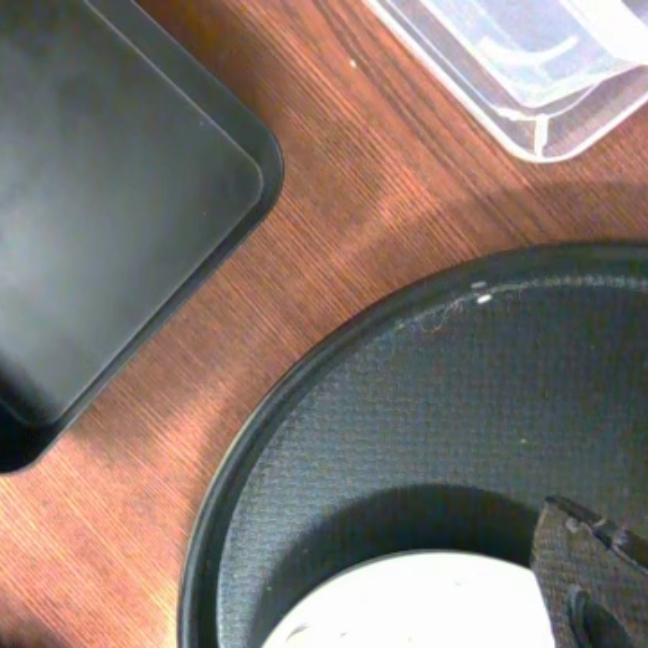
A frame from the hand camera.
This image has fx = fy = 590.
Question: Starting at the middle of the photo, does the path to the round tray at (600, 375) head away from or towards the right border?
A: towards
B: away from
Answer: A

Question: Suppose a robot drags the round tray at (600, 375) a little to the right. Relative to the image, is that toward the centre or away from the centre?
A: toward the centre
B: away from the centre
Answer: B

